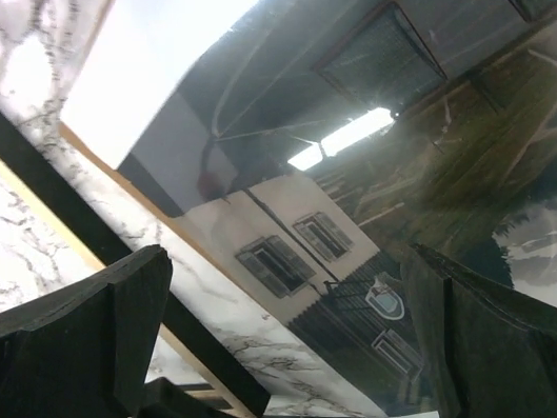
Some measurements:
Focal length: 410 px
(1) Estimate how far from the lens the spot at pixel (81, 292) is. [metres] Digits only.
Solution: 0.101
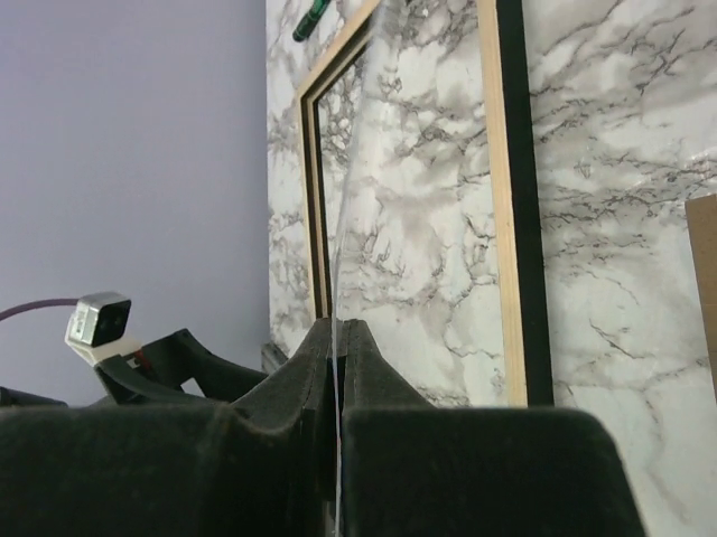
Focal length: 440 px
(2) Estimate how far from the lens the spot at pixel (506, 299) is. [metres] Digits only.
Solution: 0.246
